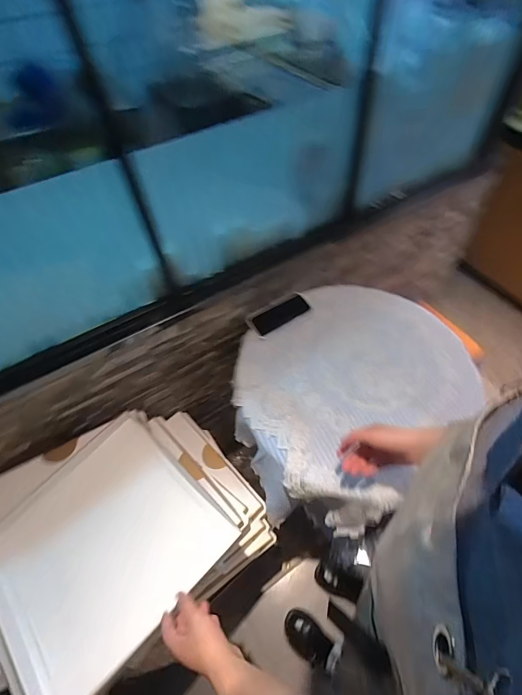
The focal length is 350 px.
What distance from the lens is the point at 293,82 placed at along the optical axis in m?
1.719

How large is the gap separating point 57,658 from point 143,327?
0.586 m

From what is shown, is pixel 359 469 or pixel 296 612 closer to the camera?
pixel 359 469

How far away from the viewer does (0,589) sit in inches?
25.25

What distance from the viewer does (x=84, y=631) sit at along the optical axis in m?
0.605

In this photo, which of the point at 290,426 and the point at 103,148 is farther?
the point at 103,148

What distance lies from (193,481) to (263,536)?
0.308 m

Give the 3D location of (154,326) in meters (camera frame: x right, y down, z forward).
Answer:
(-0.237, -0.048, 0.807)

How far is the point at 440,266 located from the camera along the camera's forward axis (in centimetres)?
137.5

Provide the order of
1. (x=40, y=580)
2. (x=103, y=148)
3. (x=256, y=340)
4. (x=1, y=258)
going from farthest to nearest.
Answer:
(x=103, y=148)
(x=256, y=340)
(x=40, y=580)
(x=1, y=258)

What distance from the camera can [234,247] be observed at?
82.6cm

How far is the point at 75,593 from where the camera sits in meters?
0.643

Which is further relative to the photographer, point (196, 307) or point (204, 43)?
point (204, 43)

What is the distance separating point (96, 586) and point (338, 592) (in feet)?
2.810

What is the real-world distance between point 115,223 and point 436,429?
2.079ft

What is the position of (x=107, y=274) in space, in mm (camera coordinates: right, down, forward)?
(-294, -141, 699)

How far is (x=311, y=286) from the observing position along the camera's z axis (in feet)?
3.229

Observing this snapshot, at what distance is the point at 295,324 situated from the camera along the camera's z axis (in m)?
0.892

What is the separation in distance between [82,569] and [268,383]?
50.0 cm

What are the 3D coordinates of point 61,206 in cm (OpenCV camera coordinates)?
(-31.2, -22.2, 57.2)

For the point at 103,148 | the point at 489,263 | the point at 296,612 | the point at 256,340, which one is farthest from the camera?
the point at 103,148

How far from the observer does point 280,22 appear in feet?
6.739

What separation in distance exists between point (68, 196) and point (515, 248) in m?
1.899
